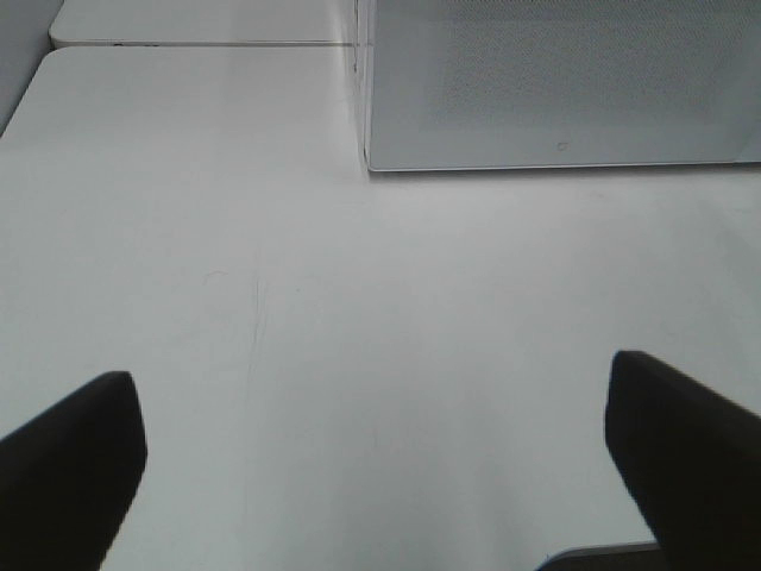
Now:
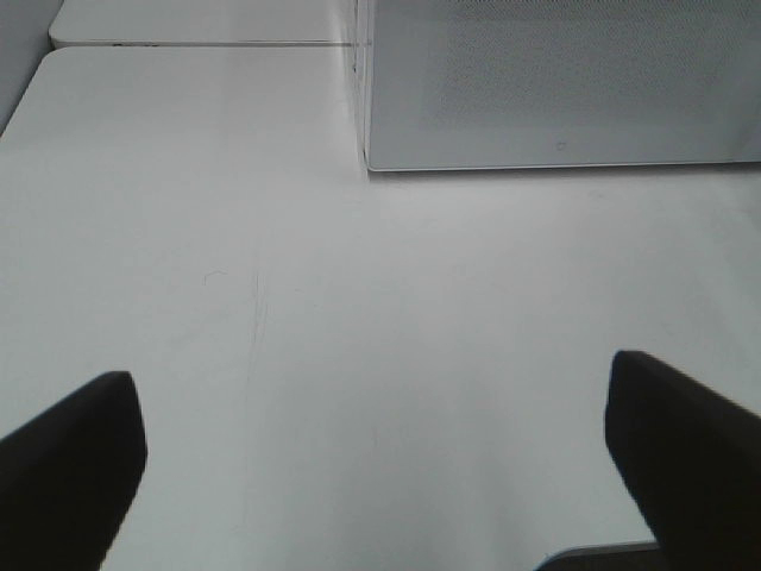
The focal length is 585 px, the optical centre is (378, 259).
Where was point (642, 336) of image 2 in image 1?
[643, 336]
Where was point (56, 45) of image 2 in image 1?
[56, 45]
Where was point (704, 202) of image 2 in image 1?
[705, 203]
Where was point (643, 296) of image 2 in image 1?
[645, 297]
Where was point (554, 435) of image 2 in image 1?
[555, 437]
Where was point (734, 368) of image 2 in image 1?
[735, 369]
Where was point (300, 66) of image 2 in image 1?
[300, 65]
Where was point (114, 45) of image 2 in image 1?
[115, 45]
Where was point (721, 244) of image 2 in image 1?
[722, 244]
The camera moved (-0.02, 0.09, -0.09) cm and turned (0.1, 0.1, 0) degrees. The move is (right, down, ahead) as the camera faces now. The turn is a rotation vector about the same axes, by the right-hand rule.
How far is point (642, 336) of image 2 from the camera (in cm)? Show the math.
Same point in image 1: (643, 336)
Lens distortion: small
With the camera's turn undone = (643, 336) rotated by (-0.1, -0.1, 0) degrees = (642, 337)
Disparity in y = 337 - 336 = 1 px, too small to triangulate
Depth ≈ 43.0 cm
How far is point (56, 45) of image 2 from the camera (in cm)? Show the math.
Same point in image 1: (56, 45)
Lens distortion: small
With the camera's turn undone = (56, 45) rotated by (-0.1, -0.1, 0) degrees = (55, 46)
Disparity in x = 55 - 56 = -1 px, too small to triangulate
Depth ≈ 67.6 cm
